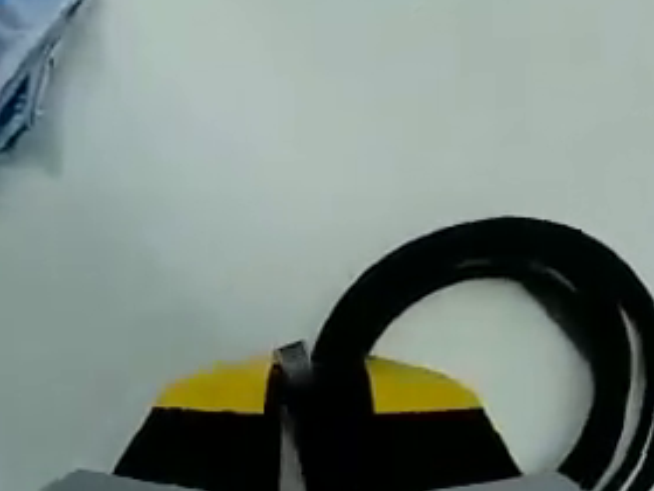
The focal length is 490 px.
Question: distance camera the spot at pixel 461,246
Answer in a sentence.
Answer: The depth of the spot at pixel 461,246 is 14.0 cm.

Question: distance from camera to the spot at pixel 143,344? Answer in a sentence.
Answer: The depth of the spot at pixel 143,344 is 14.1 cm.

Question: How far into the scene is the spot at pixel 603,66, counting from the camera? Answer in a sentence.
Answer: The range from the camera to the spot at pixel 603,66 is 17.0 cm.

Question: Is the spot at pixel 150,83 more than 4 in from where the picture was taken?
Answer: Yes.

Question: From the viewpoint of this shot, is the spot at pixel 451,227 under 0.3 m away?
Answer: Yes.

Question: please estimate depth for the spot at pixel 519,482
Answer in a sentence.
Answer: The estimated depth of the spot at pixel 519,482 from the camera is 7.0 cm.

